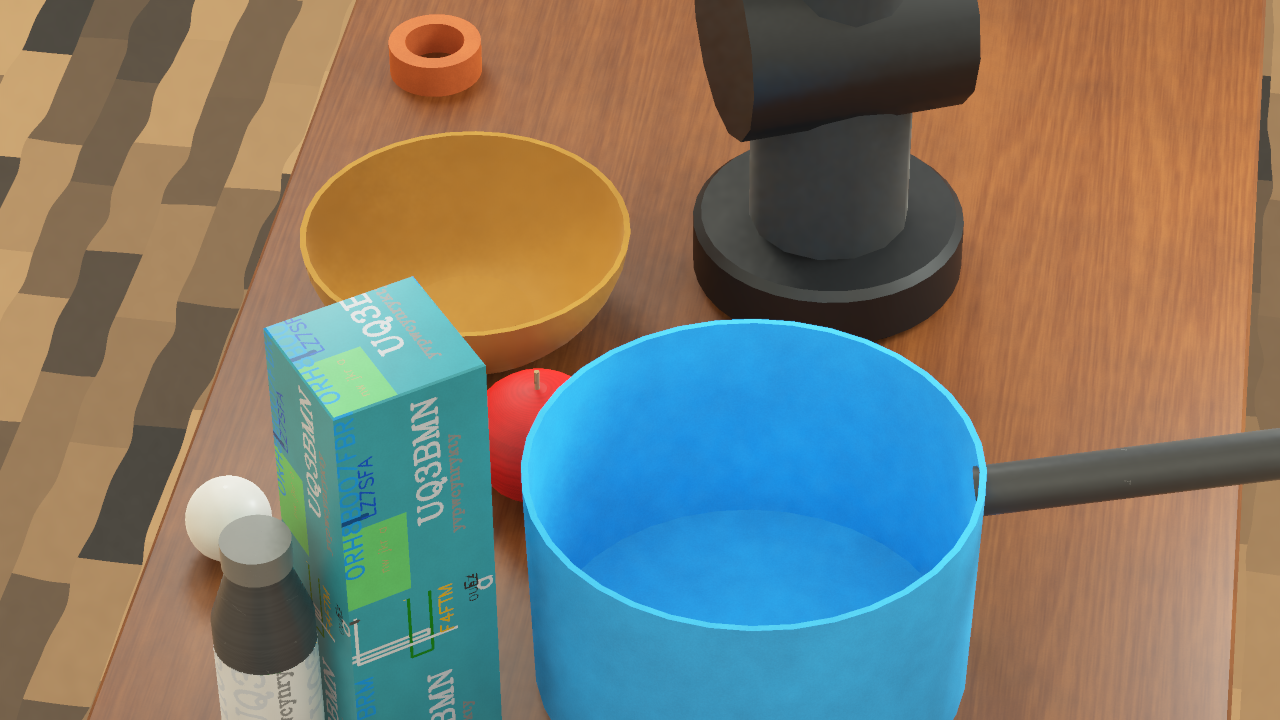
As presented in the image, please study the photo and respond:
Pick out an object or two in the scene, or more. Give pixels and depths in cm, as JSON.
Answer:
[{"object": "ball", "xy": [221, 509], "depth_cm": 169.1}, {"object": "box", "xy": [389, 504], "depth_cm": 150.5}]

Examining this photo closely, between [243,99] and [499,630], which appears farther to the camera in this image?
[243,99]

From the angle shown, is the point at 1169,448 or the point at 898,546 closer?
the point at 1169,448

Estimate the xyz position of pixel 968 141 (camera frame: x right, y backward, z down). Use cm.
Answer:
(17.3, -195.9, -11.5)

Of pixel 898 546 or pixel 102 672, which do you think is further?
pixel 102 672

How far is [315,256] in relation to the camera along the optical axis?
1820 millimetres

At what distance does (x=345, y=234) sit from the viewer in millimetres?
1851

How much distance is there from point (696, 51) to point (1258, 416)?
47.88 inches

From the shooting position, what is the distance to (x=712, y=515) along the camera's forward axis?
1.733 metres

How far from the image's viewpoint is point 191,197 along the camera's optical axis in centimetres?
335.5

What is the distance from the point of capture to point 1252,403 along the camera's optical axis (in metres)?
3.128

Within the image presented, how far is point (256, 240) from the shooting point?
3307mm

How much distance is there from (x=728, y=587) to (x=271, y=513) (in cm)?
21.4

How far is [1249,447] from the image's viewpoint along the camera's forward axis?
1.570 metres

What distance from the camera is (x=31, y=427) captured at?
10.225 ft

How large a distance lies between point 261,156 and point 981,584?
5.894 feet

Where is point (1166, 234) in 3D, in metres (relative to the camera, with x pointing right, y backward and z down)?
(0.269, -1.897, -0.064)

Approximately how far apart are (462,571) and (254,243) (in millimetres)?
1785
